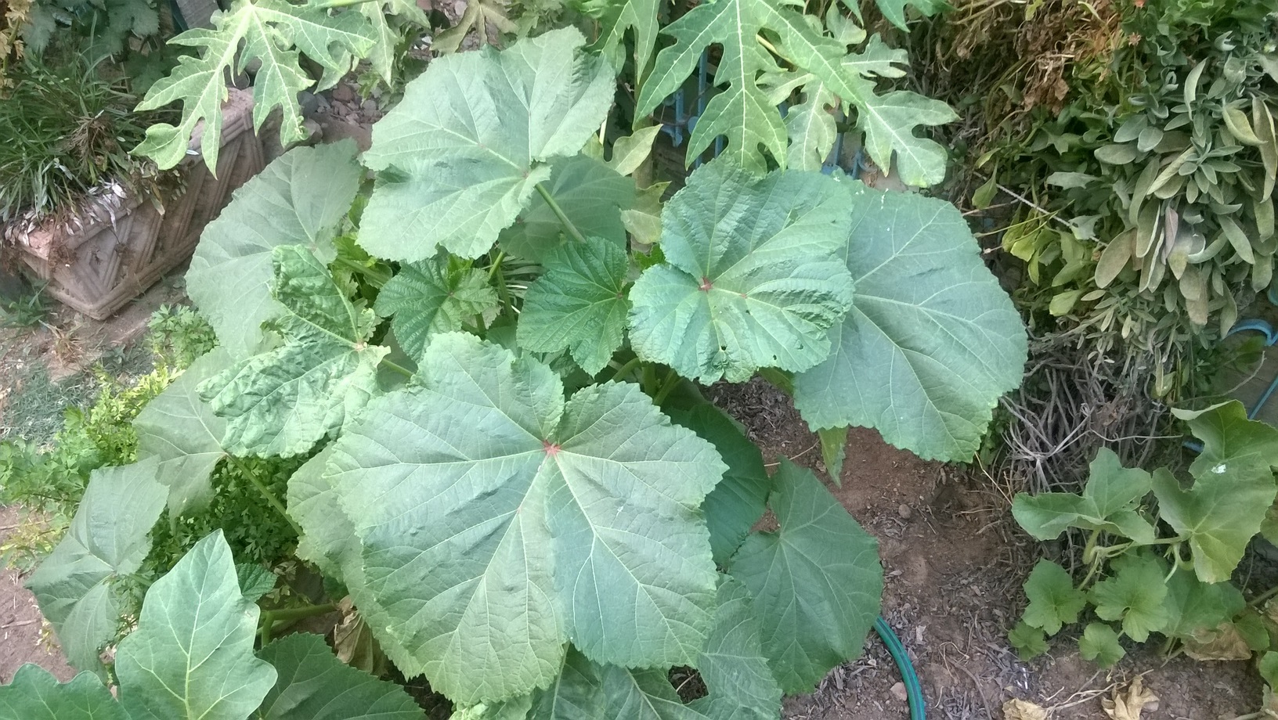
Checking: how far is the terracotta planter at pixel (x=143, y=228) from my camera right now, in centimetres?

about 149.1 centimetres

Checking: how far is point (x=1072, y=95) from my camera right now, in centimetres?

about 85.3 centimetres

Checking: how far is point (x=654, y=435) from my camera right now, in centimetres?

about 63.2 centimetres

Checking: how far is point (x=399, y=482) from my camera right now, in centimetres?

about 62.8 centimetres

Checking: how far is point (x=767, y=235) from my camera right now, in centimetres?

about 69.0 centimetres

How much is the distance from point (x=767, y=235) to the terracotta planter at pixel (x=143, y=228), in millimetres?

about 1208 millimetres

